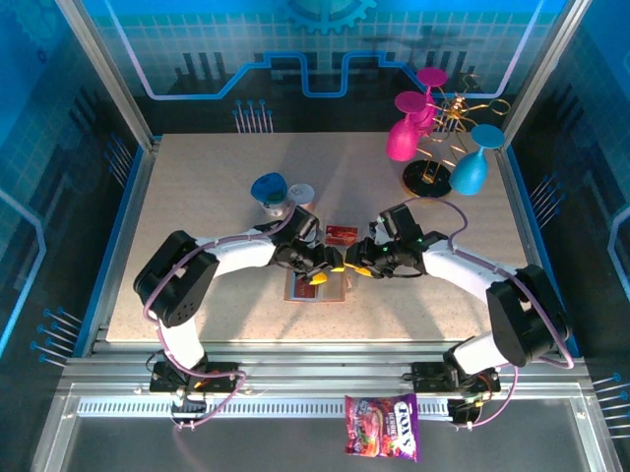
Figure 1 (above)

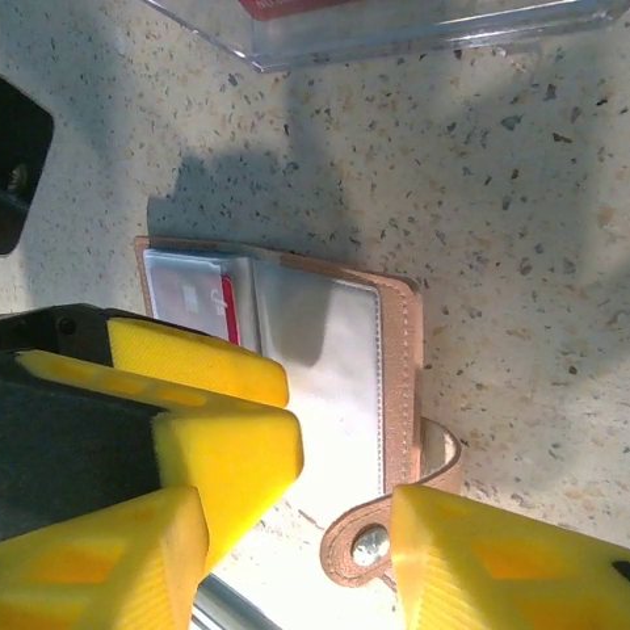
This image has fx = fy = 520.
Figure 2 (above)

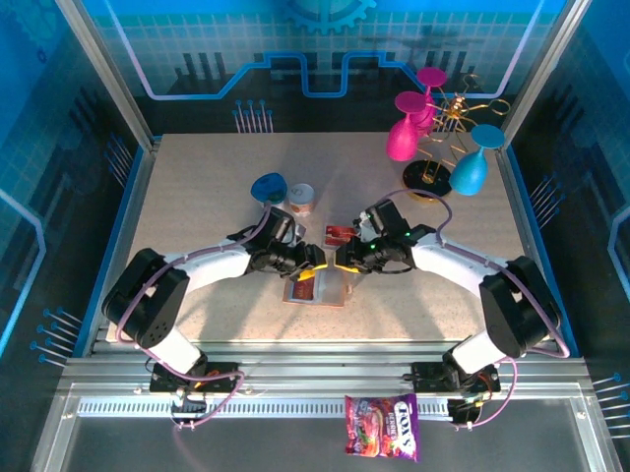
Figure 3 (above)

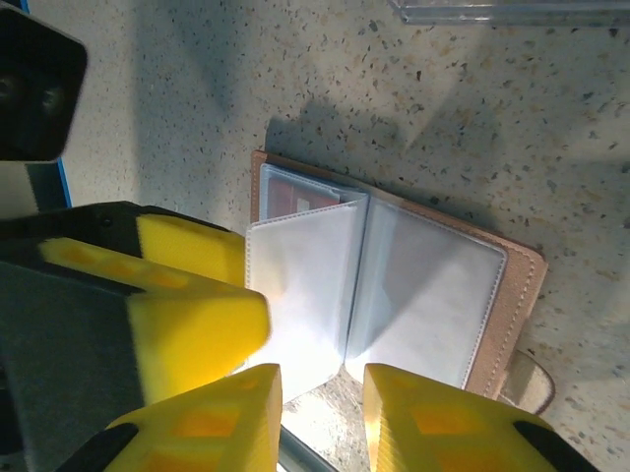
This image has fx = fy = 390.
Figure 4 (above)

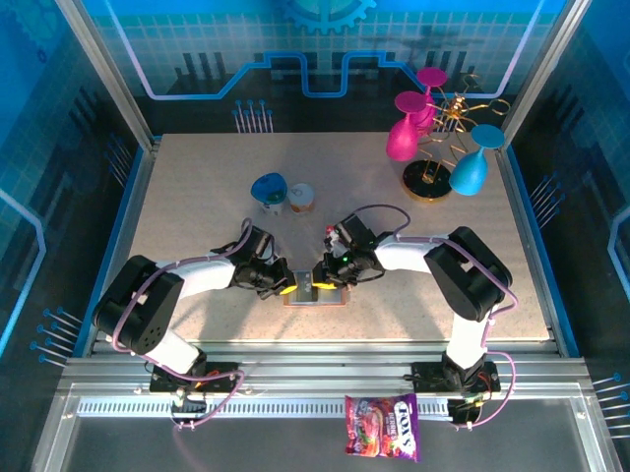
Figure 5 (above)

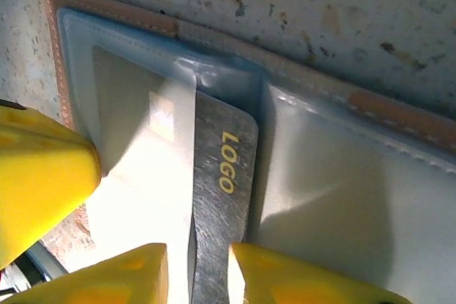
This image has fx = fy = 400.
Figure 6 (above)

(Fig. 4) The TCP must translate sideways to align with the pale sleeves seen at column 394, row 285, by 3.1 centimetres to the right.
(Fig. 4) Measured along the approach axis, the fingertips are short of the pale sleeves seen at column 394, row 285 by 7.1 centimetres.
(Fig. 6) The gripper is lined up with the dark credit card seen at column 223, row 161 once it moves 0.5 centimetres to the right and 2.5 centimetres up.
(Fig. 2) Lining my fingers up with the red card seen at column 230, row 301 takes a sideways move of 2.2 centimetres to the left.
